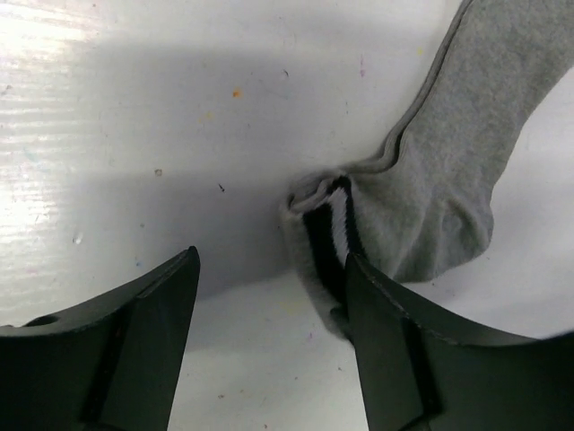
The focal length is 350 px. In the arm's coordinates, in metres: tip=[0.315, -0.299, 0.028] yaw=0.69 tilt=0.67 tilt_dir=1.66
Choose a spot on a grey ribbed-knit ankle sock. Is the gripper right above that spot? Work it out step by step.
Grey ribbed-knit ankle sock: pixel (409, 208)
Where the gripper would land: (257, 243)
Gap right in the image ≈ 0.075 m
Gap up in the image ≈ 0.013 m
Image right, in the arm's axes = (cos(yaw), sin(yaw)) = (cos(0.69), sin(0.69)) = (0.771, 0.637)
Image up, in the arm's axes = (-sin(yaw), cos(yaw)) = (-0.637, 0.771)
Move = gap right × image right + gap up × image up = 0.075 × (0.771, 0.637) + 0.013 × (-0.637, 0.771) = (0.050, 0.058) m
Goal = tip + move = (0.315, -0.299) + (0.050, 0.058) = (0.365, -0.241) m
Distance to move = √(0.050² + 0.058²) = 0.077 m
Lined up (within 0.02 m)? 0.077 ≥ 0.02, so no
